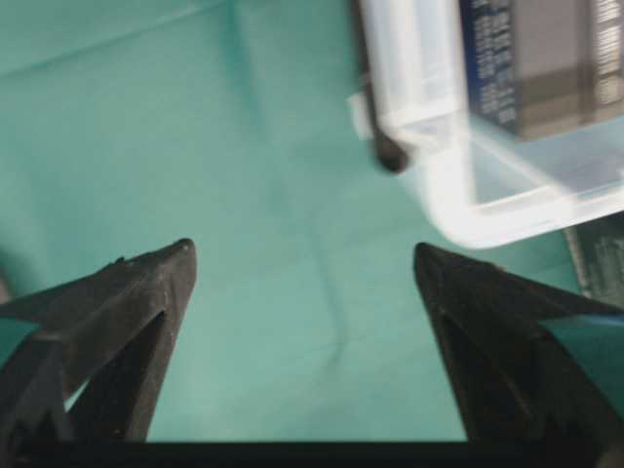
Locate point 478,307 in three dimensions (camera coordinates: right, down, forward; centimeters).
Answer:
(3.4, 1.5, 12.0)

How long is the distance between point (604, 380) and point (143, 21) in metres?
0.318

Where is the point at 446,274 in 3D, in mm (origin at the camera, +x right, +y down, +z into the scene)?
(32, 10, 138)

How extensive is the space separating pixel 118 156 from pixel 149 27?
3.02 inches

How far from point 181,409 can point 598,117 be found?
32.7cm

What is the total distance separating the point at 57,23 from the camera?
337 mm

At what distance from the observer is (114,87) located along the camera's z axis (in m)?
0.354

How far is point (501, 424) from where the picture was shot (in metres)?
0.124

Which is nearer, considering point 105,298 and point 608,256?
point 105,298

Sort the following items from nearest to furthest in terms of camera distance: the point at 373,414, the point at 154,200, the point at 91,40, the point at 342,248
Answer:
the point at 91,40
the point at 154,200
the point at 342,248
the point at 373,414

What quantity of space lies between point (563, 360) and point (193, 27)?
0.308 metres

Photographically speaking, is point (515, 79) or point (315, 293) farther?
point (315, 293)

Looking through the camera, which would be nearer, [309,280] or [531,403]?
[531,403]

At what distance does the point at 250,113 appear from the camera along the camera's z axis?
372 millimetres

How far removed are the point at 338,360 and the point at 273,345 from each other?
5.0 centimetres

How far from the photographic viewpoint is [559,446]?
89 millimetres

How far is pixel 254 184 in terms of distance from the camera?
389mm

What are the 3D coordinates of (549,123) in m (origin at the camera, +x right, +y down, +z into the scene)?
(0.112, -0.048, 0.282)

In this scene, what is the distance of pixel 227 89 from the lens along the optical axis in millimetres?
365

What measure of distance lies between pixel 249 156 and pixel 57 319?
11.19 inches

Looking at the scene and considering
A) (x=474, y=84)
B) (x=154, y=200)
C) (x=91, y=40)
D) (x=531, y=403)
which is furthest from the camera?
(x=154, y=200)

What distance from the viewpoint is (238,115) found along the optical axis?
371 mm

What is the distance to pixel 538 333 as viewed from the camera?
97 millimetres
